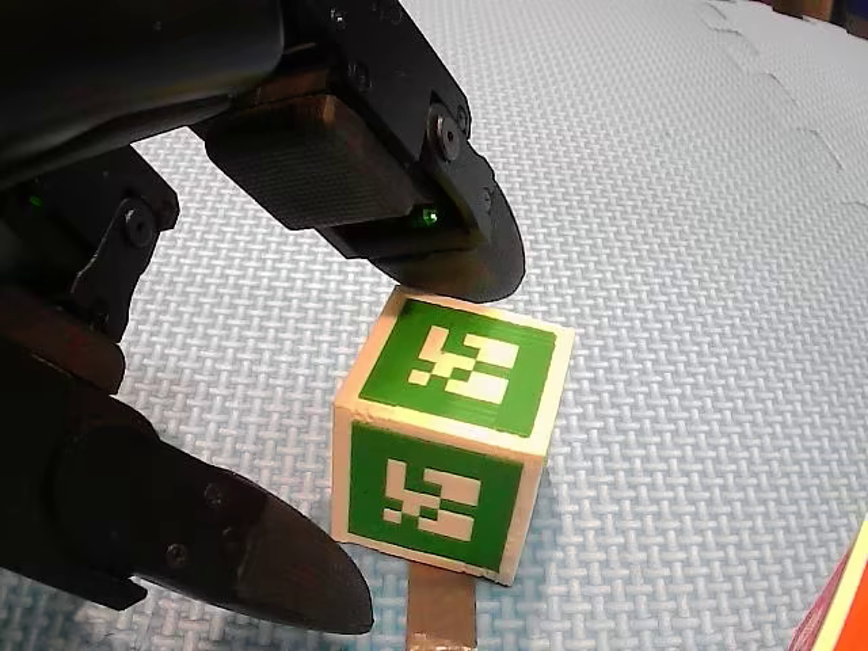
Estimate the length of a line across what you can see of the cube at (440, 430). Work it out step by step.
Real span ~ 4.4 cm
Edge pixels: (408, 557), (473, 303)
Apparent span = sqrt((473 - 408)**2 + (557 - 303)**2) = 262 px
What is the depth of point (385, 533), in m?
0.153
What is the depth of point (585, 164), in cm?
27.0
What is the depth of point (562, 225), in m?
0.243
